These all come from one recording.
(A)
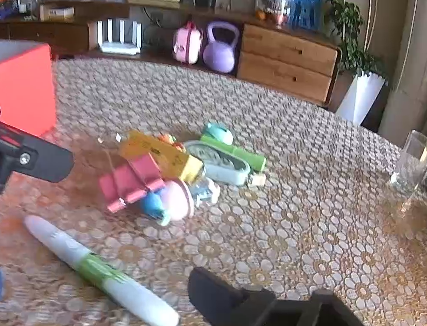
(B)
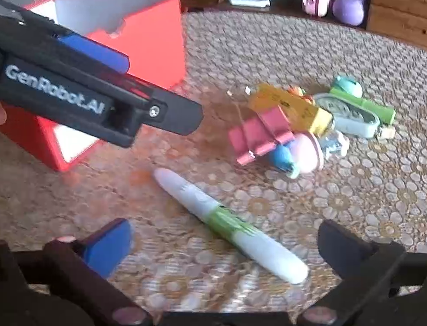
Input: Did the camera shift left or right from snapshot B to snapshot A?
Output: right
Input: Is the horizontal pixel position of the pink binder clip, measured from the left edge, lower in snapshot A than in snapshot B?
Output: yes
